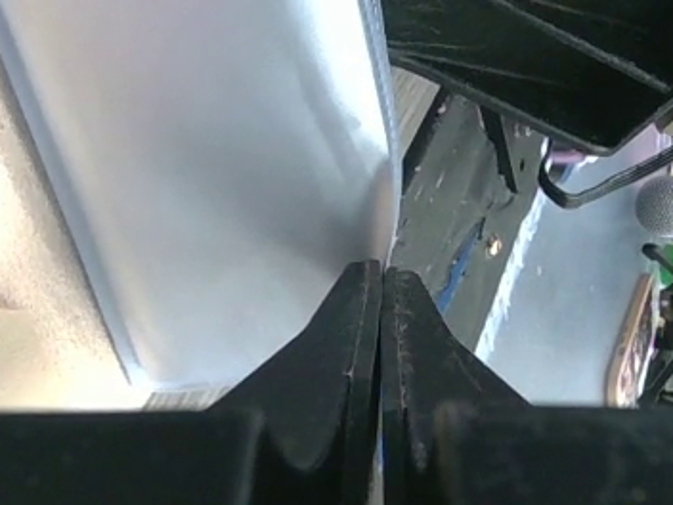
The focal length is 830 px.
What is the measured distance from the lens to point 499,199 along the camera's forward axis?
36.7 cm

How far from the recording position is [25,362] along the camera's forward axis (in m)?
0.157

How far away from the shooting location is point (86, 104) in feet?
0.443

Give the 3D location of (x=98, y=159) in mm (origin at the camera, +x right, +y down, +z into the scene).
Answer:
(-40, -16, 141)

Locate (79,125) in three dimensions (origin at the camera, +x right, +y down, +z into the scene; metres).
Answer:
(-0.042, -0.021, 0.138)

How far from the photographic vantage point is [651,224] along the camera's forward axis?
0.668 meters

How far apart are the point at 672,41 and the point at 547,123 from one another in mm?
31

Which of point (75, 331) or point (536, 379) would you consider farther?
point (536, 379)

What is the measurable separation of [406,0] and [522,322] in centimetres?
29.6

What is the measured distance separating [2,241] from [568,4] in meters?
0.116

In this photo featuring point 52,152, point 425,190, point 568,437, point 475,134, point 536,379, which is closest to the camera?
point 568,437

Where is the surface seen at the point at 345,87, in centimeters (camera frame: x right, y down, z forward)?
(0.2, -2.6, 12.7)

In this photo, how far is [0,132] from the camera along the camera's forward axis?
14.2 centimetres

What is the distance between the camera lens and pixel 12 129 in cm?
14.3

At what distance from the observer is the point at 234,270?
150 millimetres

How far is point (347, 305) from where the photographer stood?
0.399ft

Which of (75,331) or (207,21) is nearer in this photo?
(207,21)

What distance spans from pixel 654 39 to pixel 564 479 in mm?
157

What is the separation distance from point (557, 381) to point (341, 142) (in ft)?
1.346

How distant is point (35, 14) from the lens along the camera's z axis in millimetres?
128

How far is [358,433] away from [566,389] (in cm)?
47.5

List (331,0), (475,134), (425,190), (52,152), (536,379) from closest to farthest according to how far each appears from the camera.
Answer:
(331,0) → (52,152) → (425,190) → (475,134) → (536,379)
